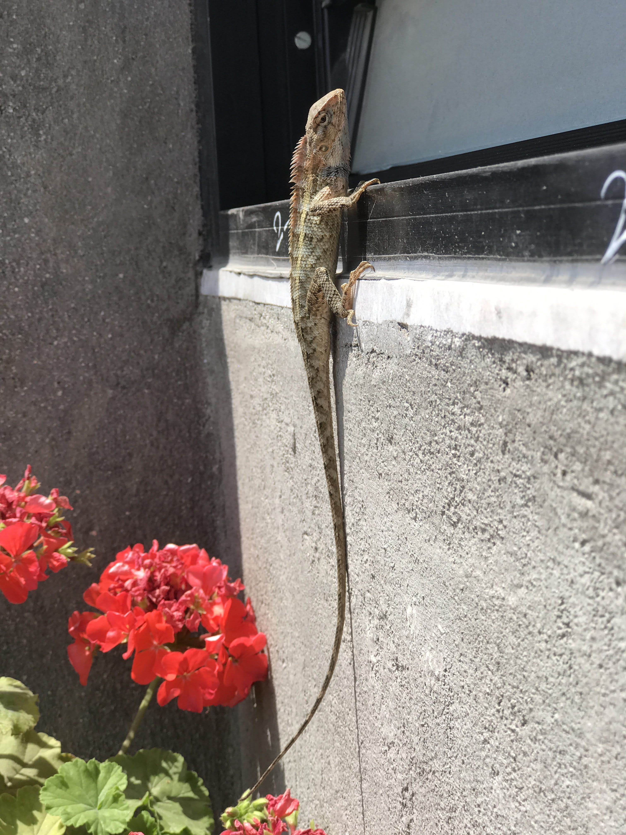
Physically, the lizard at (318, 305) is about two hundred ninety-nine millimetres in length.
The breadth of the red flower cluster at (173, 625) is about ninety-six millimetres.
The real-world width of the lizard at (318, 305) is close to twenty-six millimetres.
